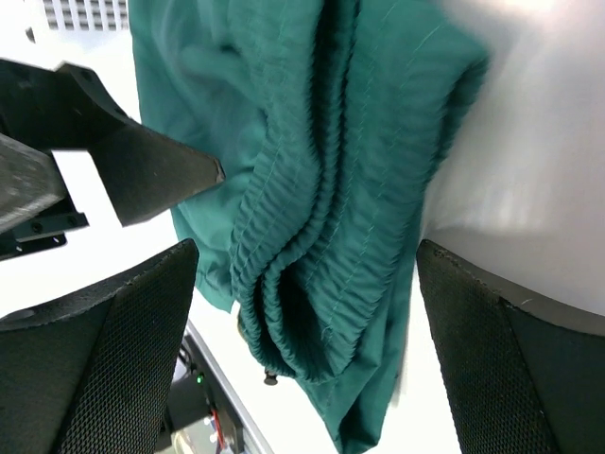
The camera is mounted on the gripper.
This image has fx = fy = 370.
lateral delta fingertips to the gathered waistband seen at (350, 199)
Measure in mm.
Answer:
17 millimeters to the right.
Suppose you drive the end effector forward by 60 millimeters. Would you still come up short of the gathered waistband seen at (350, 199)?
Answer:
No.
